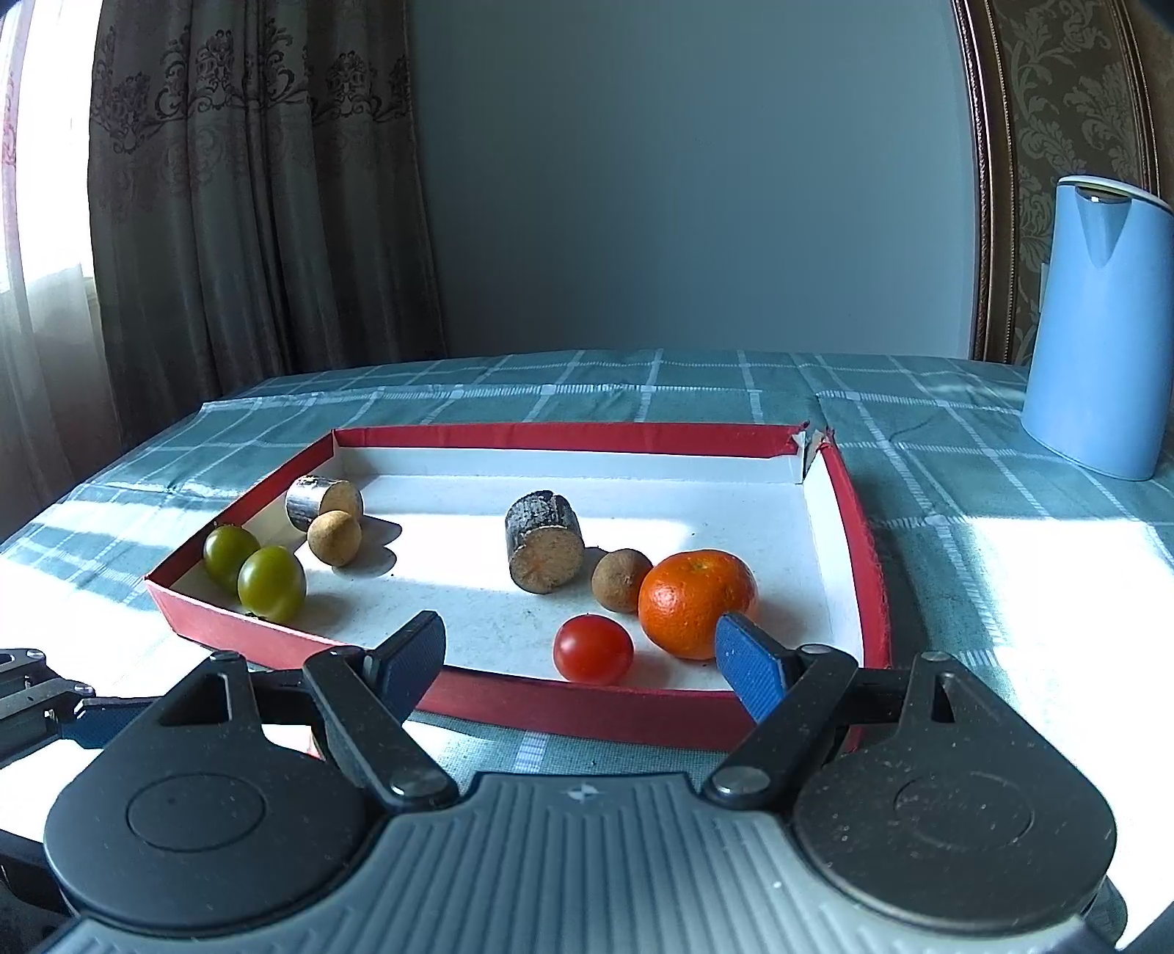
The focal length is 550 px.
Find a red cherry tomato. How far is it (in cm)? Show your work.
Position in the image: (593, 647)
Edges: (554, 644), (632, 654)
Size in the image = √((632 − 554)² + (654 − 644)²) = 79 px
True size ≈ 2.7 cm
Depth = focal length × true size ÷ size in the image = 550 × 2.7 ÷ 79 = 18.8 cm
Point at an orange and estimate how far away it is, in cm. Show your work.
Position in the image: (687, 591)
Edges: (656, 643), (732, 555)
Size in the image = √((732 − 656)² + (643 − 555)²) = 116 px
True size ≈ 4.2 cm
Depth = focal length × true size ÷ size in the image = 550 × 4.2 ÷ 116 = 19.9 cm
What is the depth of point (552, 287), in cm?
118.9
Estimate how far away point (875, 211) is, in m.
0.811
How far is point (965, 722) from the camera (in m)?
0.064
